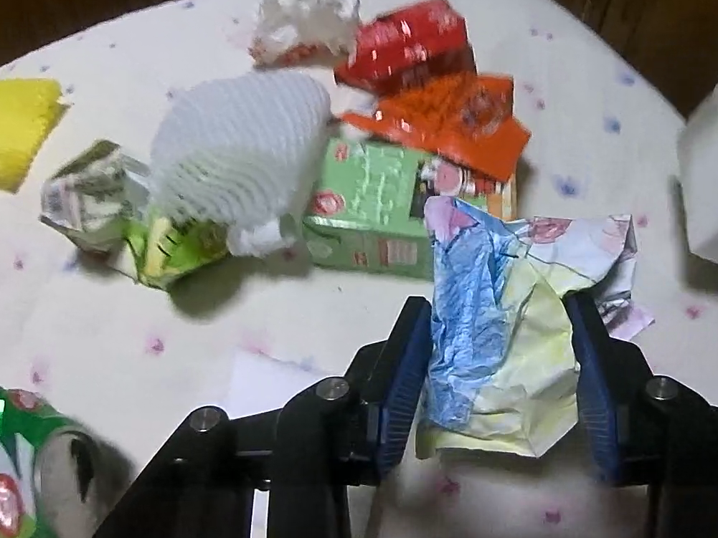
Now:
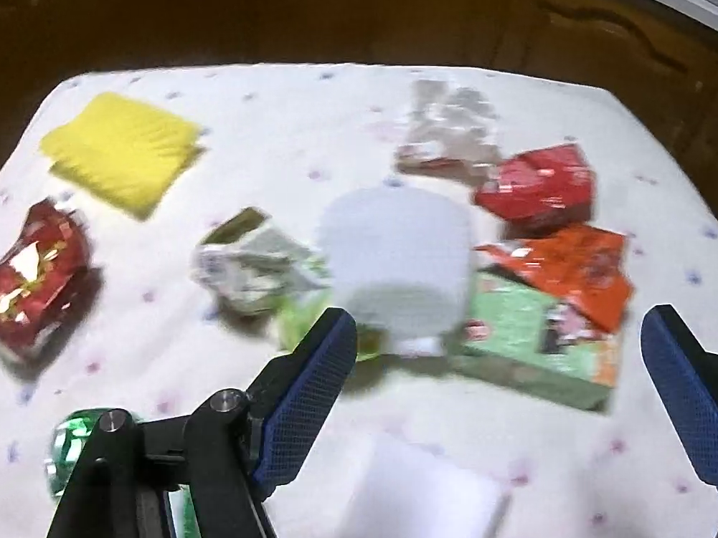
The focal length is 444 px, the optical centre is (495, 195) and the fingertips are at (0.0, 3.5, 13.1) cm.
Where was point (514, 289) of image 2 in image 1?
[375, 151]
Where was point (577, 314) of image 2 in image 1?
[456, 167]
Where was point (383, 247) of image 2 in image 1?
[215, 133]
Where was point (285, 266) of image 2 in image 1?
[120, 182]
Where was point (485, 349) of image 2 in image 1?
[341, 224]
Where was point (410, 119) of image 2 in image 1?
[260, 12]
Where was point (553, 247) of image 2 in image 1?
[422, 99]
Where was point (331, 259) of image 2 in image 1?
[162, 160]
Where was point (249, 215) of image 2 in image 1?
[100, 149]
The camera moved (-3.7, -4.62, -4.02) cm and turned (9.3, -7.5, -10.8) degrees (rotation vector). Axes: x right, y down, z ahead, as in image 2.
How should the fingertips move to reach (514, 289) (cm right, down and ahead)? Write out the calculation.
Match in image 1: (375, 151)
Lens distortion: small
Corrected for the turn = (375, 151) rotated by (-9.3, 7.5, 10.8) degrees = (439, 207)
Parallax in y = 207 - 289 = -82 px
Pixels from centre = 207 - 195 = 12 px
Depth = (focal length * move down - pixels from centre * move ahead) / parallax = (444 * (-4.62) - 12 * (-4.02)) / (-82) = (-2051.28 - (-48.24)) / (-82) = -2003.04 / (-82) = 24.4 cm
Right of the camera = (x - centre x) * depth / focal length = (514 - 495) * 24.4 / 444 = 1.0 cm
Down from the camera = (y - centre y) * depth / focal length = (289 - 195) * 24.4 / 444 = 5.2 cm
From the fingertips = (right, down, depth) - fingertips = (1.0, 5.2, 24.4) - (0.0, 3.5, 13.1) = (1.0, 1.7, 11.3) cm
If I closed now, would that point be between the fingertips? no
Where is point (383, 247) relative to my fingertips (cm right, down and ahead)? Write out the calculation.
Match in image 1: (215, 133)
Lens distortion: too large to triangulate
Depth by eye ≈ 21.0 cm
Right of the camera ≈ -5.5 cm
Down from the camera ≈ 2.5 cm
From the fingertips = (right, down, depth) - fingertips = (-5.5, 2.5, 21.0) - (0.0, 3.5, 13.1) = (-5.5, -1.0, 7.9) cm
If I closed now, would that point be between the fingertips? no
